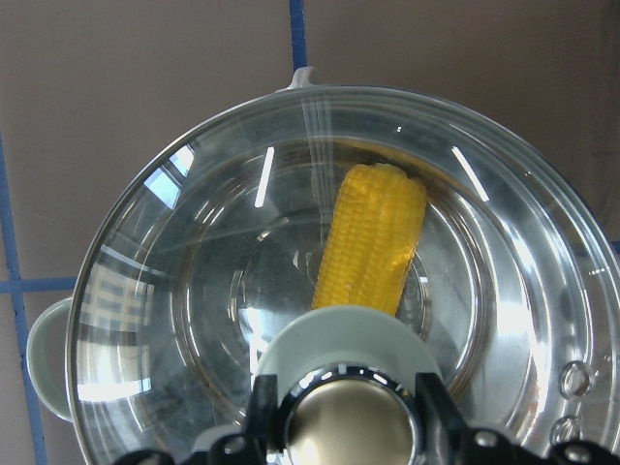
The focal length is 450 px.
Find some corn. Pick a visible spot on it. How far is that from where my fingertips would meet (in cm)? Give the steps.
Where the fingertips would meet: pixel (346, 397), depth ~ 16.0 cm
Corn: pixel (373, 237), depth ~ 24.2 cm
Forward = object depth - fingertip depth = 24.2 - 16.0 = 8.2 cm
Right of the fingertips ~ 2.0 cm
Down from the fingertips ~ -5.6 cm
Straight-line distance = sqrt(forward**2 + right**2 + down**2) = sqrt(8.2**2 + 2.0**2 + (-5.6)**2) = 10.1 cm
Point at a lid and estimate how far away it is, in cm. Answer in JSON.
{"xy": [201, 265], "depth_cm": 25.7}
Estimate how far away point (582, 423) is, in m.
0.188
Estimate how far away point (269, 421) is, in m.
0.127
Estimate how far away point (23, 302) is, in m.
0.359
